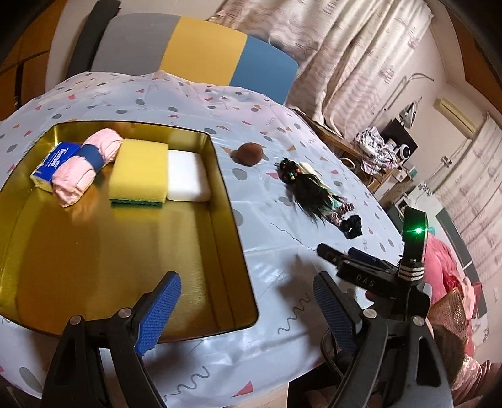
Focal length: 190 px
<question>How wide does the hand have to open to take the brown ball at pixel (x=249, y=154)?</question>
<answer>Approximately 57 millimeters.</answer>
